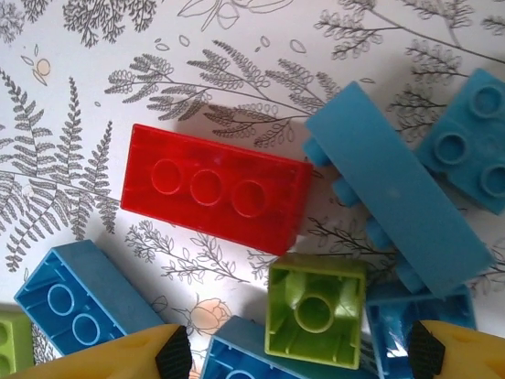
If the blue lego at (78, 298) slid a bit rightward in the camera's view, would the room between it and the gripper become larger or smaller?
smaller
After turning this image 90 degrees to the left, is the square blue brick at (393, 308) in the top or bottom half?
top
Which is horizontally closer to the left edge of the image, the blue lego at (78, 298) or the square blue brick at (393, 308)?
the blue lego
